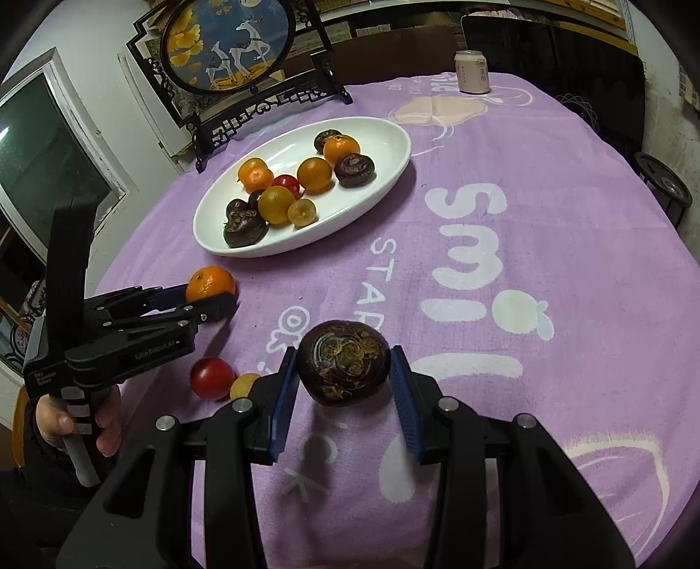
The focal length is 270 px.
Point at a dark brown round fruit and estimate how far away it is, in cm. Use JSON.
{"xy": [343, 368], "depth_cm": 10.7}
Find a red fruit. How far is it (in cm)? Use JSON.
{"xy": [212, 379], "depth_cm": 15.4}
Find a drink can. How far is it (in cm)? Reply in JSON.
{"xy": [471, 72], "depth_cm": 34.4}
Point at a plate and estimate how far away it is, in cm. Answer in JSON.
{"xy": [375, 175], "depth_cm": 25.7}
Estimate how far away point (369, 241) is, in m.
0.215
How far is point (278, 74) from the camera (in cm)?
97.1
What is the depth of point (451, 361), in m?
0.140
